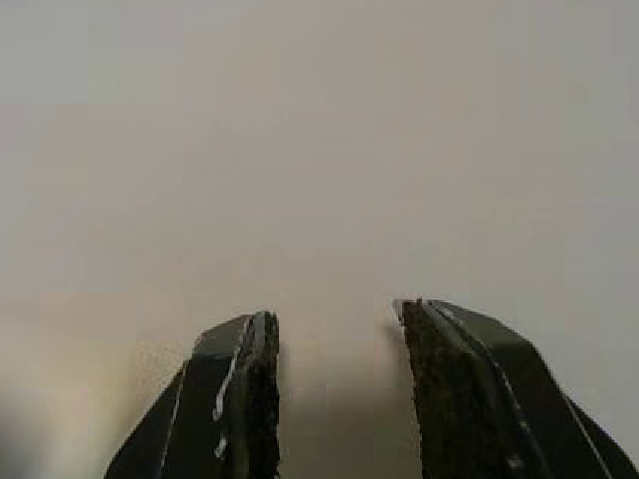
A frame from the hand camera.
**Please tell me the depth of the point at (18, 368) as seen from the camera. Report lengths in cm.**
Around 12.9 cm.

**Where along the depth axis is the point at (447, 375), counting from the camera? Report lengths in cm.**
Roughly 8.3 cm.

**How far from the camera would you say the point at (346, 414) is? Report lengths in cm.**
Roughly 11.0 cm from the viewpoint.

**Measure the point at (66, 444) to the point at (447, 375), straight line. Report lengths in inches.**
Just about 3.2 in.

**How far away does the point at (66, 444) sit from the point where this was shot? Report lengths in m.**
I'd say 0.120 m.

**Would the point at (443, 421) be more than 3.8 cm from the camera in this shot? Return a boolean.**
true

